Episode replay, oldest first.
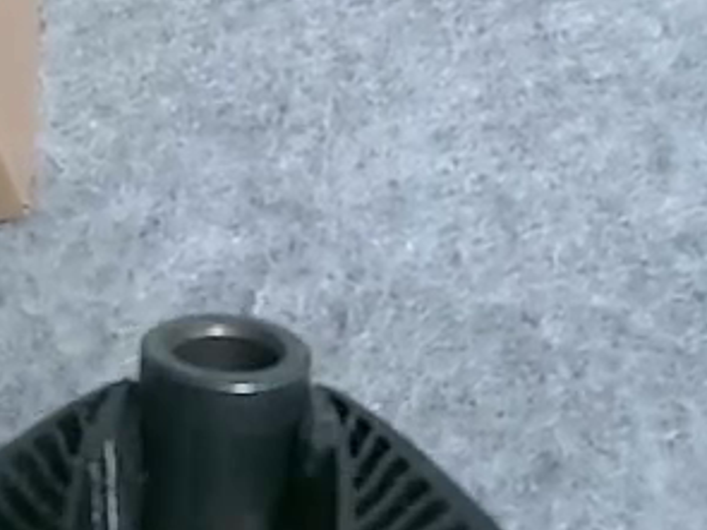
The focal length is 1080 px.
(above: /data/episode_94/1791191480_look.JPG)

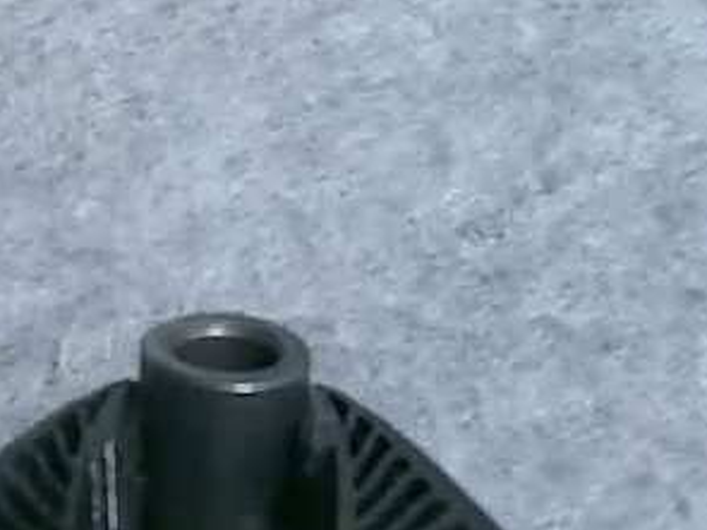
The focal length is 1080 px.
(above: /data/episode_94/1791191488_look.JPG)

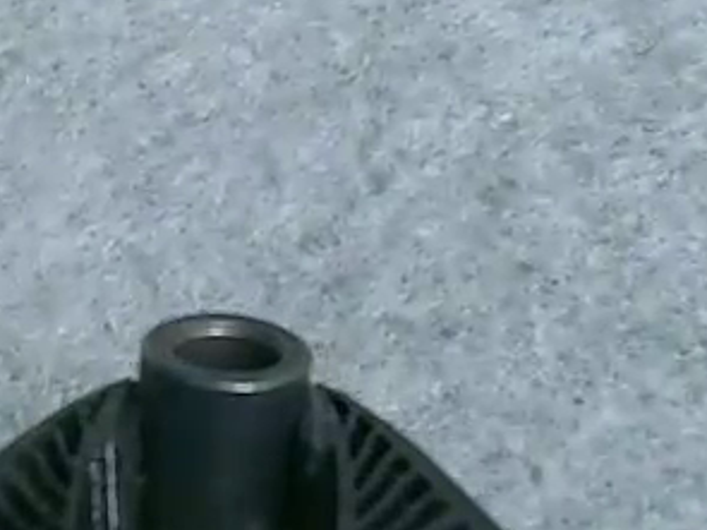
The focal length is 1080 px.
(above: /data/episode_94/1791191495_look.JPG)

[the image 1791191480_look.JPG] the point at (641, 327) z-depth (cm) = 21.0
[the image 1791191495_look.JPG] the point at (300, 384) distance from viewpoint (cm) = 12.4
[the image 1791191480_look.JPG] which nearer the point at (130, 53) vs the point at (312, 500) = point at (312, 500)
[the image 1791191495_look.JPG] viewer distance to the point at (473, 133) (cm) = 23.9
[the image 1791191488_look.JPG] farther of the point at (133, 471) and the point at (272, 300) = point at (272, 300)
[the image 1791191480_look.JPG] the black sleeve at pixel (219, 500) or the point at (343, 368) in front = black sleeve at pixel (219, 500)
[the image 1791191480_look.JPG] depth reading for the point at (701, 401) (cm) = 20.0
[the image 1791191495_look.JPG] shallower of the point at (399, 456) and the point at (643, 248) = point at (399, 456)
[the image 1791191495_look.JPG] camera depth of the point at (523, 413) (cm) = 20.0
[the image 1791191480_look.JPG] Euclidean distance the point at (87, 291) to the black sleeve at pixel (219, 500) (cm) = 10.9
